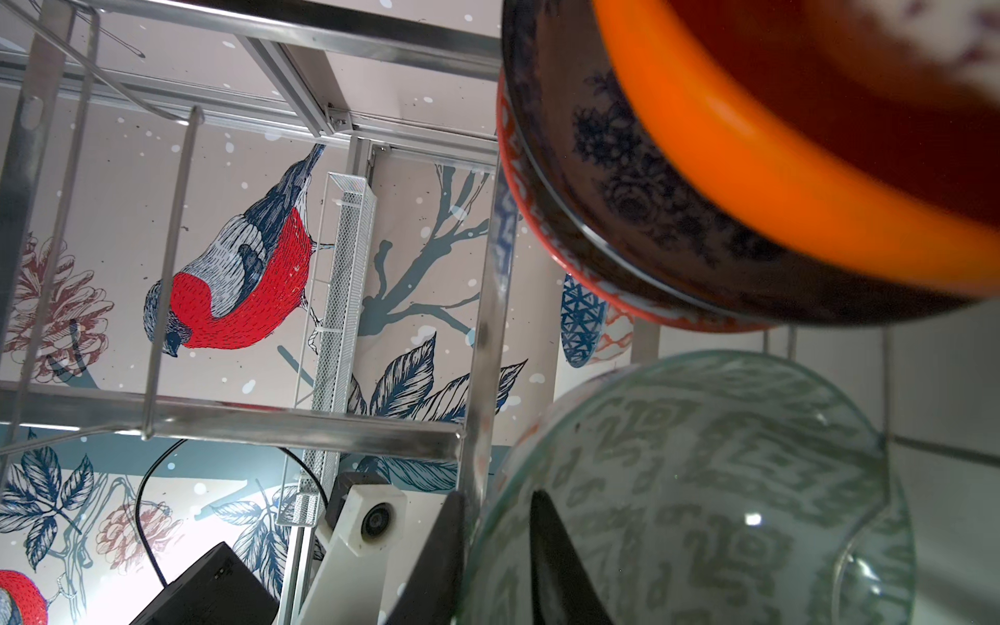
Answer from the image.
(1) In the gripper frame, what's the up/down move from the current aim to the orange bowl at pixel (914, 228)?
Solution: Up: 3.1 inches.
(2) does the gripper need to shift left to line up with the orange bowl at pixel (914, 228)
Write 1 for yes and 0 for no.
Solution: 0
